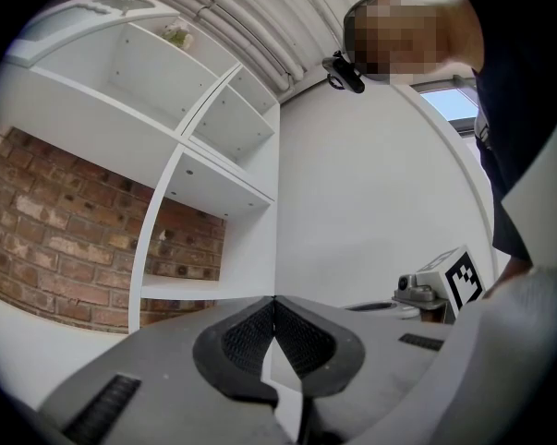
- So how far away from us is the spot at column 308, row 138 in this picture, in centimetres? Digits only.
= 100.0
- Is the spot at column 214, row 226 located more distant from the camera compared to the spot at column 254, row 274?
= yes
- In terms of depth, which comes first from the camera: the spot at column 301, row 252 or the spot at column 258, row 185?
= spot at column 258, row 185
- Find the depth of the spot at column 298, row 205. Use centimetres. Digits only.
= 84.4
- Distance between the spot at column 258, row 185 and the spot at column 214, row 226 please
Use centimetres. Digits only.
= 35.1
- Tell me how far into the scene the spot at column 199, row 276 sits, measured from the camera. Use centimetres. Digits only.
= 49.6
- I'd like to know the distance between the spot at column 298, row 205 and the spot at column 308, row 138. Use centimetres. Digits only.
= 59.9
